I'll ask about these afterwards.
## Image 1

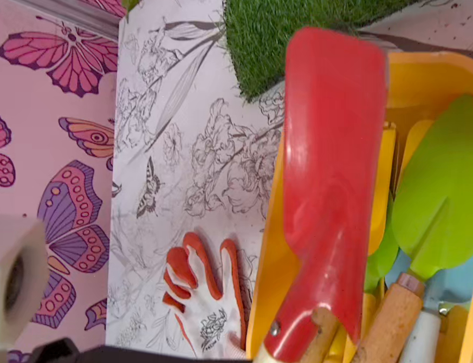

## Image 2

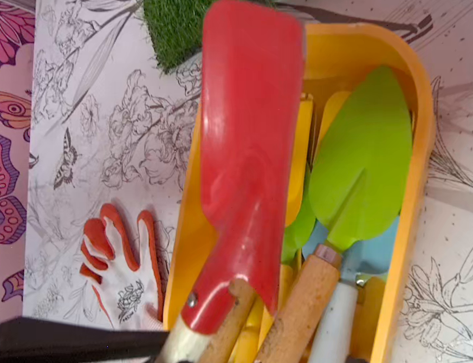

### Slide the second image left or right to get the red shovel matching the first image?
right

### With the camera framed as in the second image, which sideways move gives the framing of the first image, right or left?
left

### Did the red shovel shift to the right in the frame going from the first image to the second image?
no

